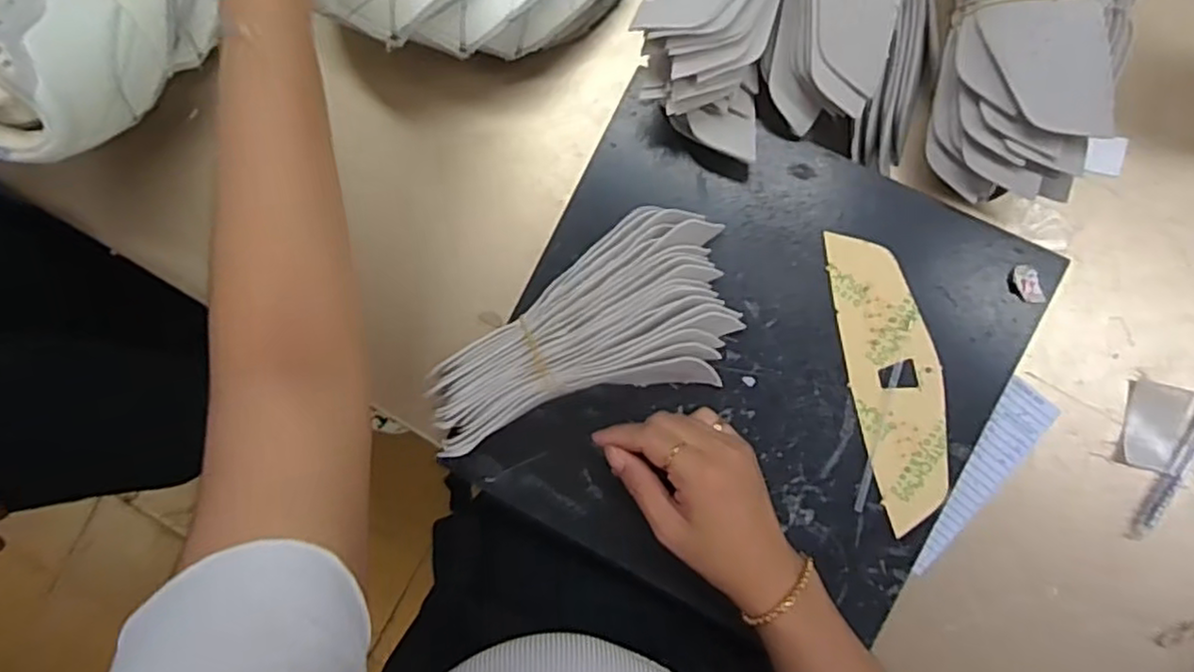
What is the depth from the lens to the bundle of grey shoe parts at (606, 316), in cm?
43.5
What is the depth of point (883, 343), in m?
0.434
